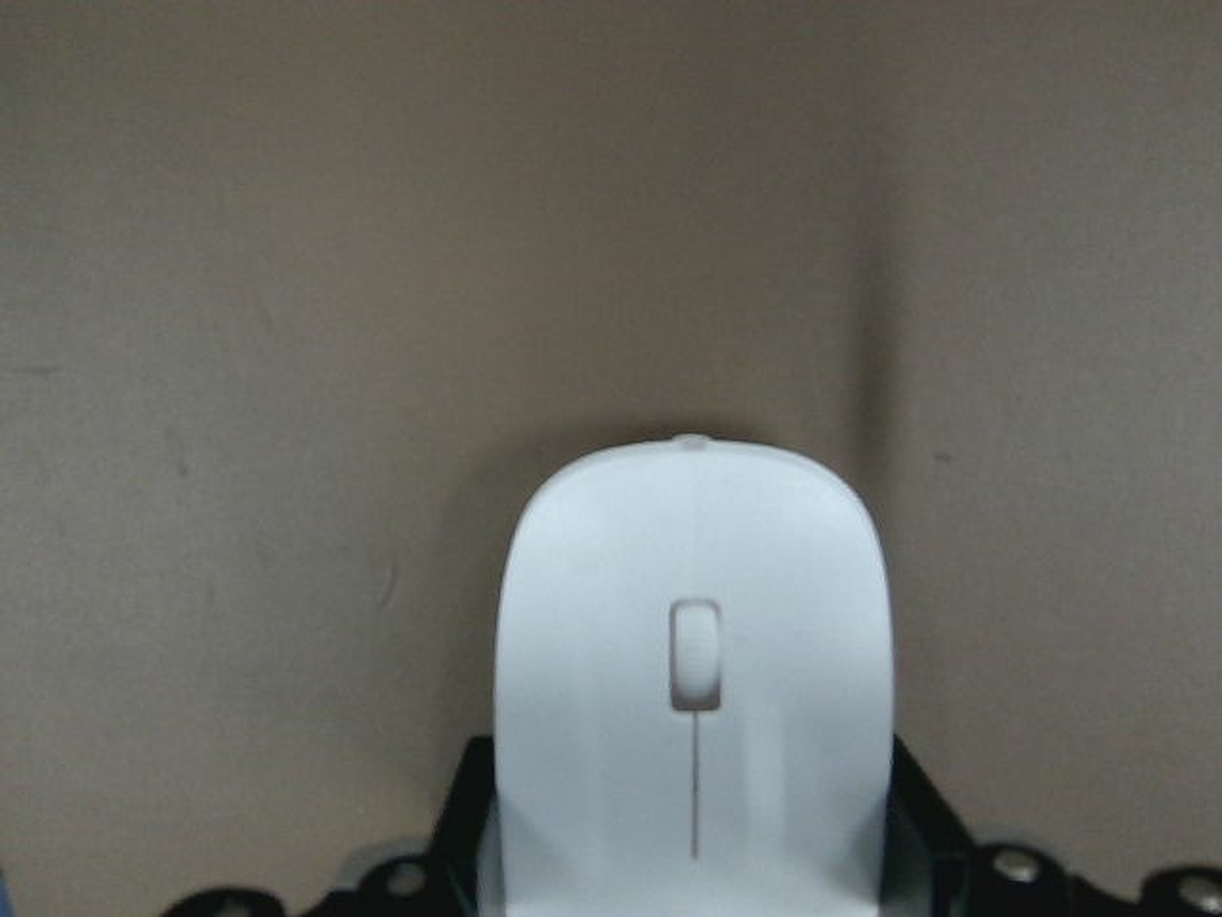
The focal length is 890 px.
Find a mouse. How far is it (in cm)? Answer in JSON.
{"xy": [694, 621], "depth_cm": 12.9}
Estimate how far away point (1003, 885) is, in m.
0.104
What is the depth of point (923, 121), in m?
0.126
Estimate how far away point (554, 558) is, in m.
0.129
